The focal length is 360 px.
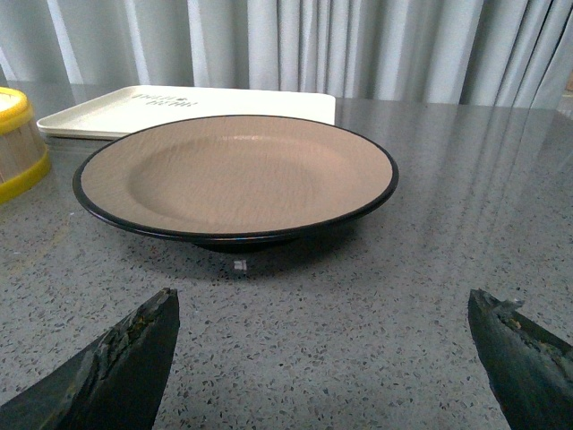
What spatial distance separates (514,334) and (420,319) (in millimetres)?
121

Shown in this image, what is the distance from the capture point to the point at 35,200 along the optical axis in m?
0.306

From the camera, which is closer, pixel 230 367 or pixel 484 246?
pixel 230 367

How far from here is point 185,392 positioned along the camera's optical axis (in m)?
0.155

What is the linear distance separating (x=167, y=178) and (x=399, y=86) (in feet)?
1.780

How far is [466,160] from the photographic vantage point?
0.418 meters

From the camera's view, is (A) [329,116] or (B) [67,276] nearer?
(B) [67,276]

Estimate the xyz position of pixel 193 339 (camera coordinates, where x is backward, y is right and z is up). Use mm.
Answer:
(-180, -47, -61)

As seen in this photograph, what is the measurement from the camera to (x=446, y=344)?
0.181 metres

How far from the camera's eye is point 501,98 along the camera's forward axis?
25.89 inches

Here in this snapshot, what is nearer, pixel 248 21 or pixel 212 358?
pixel 212 358

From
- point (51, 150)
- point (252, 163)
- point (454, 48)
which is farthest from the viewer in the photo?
point (454, 48)

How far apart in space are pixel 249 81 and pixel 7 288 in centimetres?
59.4

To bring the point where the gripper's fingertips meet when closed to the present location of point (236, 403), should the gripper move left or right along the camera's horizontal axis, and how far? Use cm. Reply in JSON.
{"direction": "left", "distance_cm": 2.9}

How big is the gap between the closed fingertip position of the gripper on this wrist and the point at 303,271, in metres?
0.129

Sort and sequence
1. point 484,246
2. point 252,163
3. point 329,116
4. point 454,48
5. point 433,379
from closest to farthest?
1. point 433,379
2. point 484,246
3. point 252,163
4. point 329,116
5. point 454,48

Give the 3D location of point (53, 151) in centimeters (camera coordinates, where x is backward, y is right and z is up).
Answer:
(-41.1, -27.2, 7.9)

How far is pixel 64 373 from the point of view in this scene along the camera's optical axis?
2.60 inches

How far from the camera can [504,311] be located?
8.6 centimetres

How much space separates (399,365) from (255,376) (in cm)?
6.9

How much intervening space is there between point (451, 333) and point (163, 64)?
71.8 centimetres

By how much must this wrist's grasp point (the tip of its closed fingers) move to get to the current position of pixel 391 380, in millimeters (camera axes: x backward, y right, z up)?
(-62, 40, -51)

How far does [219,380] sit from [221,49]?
65.1 centimetres

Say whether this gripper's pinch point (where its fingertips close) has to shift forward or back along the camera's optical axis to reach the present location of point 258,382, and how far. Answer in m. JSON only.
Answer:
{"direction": "forward", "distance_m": 0.060}

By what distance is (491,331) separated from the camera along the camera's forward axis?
0.291 feet

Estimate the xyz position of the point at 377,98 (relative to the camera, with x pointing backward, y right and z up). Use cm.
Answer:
(-70.2, 17.9, 23.8)

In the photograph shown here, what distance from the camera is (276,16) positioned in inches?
24.33
